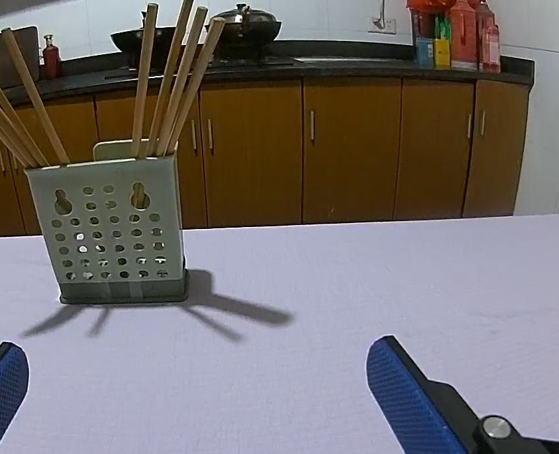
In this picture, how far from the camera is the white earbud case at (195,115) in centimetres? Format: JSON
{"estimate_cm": null}

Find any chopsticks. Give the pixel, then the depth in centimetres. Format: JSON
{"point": [1, 102], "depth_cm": 26.2}

